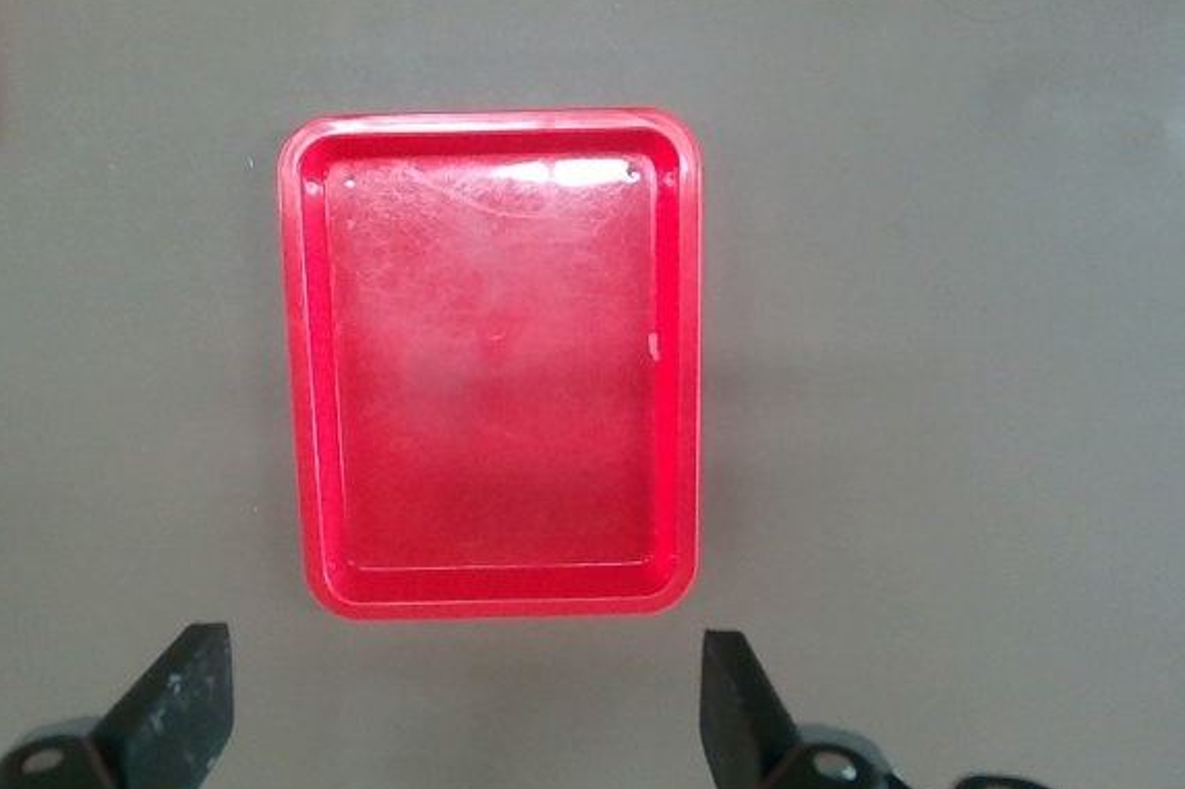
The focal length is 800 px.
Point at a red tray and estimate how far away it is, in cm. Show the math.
Location: (492, 373)
Edge pixels: (488, 115), (501, 616)
Size in the image = √((501 − 488)² + (616 − 115)²) = 501 px
Physical size ≈ 32.9 cm
Distance from the camera = focal length × physical size ÷ size in the image = 800 × 32.9 ÷ 501 = 52.5 cm
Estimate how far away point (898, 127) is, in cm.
52.2
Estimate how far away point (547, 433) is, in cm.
55.2
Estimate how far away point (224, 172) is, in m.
0.528
